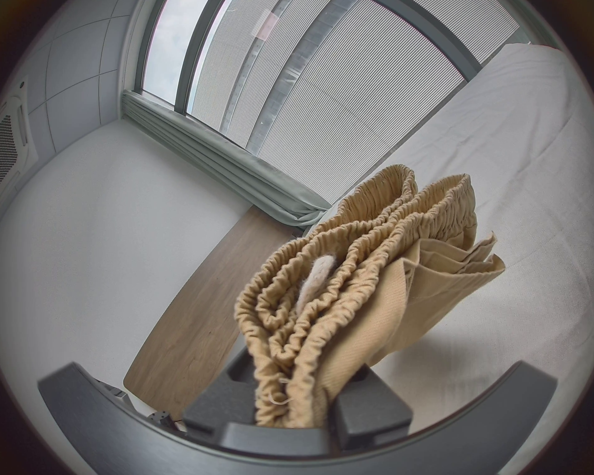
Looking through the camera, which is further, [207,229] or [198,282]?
[207,229]

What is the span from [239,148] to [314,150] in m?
0.549

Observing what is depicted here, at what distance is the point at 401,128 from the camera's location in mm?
721

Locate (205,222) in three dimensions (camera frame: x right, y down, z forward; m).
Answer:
(-0.631, -0.100, 1.024)

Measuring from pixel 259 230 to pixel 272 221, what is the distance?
145 mm

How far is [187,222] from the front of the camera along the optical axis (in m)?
0.958

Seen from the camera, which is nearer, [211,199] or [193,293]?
[193,293]

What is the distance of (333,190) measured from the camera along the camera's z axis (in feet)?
3.754

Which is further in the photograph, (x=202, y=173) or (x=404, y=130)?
(x=202, y=173)

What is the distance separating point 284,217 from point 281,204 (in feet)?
0.328

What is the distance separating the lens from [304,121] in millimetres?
886

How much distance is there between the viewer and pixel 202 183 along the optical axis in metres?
1.175

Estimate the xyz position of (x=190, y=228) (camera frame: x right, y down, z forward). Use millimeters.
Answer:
(-703, -57, 950)

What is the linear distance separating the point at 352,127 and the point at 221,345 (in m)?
1.403

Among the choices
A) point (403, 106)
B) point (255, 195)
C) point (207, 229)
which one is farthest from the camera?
point (255, 195)

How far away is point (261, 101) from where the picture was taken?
2.854 ft

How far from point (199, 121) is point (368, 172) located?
1.415 metres

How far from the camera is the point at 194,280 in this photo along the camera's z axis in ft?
2.606

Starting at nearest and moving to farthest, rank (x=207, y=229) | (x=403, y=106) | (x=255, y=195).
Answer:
(x=403, y=106), (x=207, y=229), (x=255, y=195)

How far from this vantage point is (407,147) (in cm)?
62.2

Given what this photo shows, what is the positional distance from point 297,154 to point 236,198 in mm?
598

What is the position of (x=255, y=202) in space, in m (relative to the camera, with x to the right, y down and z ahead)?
(-0.319, -0.271, 1.210)

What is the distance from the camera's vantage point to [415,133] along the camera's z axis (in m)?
0.626
